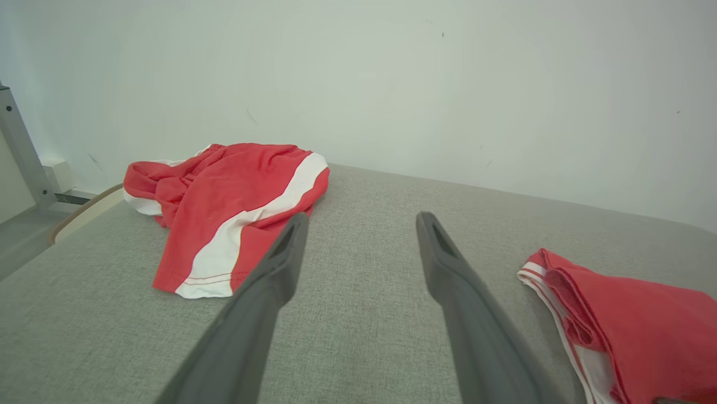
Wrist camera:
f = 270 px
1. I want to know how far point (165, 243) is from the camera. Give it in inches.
The z-distance from the camera to point (165, 243) is 10.3 in.
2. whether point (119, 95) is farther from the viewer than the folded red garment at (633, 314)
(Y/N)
Y
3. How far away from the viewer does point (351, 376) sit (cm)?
Relative to the camera, point (351, 376) sits at a depth of 18.3 cm.
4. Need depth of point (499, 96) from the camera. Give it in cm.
The z-distance from the camera to point (499, 96) is 58.0 cm.
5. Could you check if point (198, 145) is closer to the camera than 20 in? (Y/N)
N
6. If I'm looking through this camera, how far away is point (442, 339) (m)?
In this image, the depth of point (442, 339) is roughly 0.211 m.
